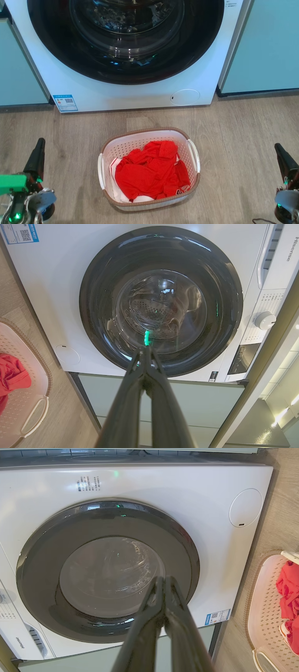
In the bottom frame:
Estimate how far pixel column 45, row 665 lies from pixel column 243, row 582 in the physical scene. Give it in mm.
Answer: 783 mm
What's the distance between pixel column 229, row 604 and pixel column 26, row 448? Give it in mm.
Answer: I'd say 783 mm.
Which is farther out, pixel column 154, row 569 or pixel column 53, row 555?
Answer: Pixel column 154, row 569 lies farther out.
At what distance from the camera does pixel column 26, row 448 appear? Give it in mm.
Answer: Maybe 379 mm.
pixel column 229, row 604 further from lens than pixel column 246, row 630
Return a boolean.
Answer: True
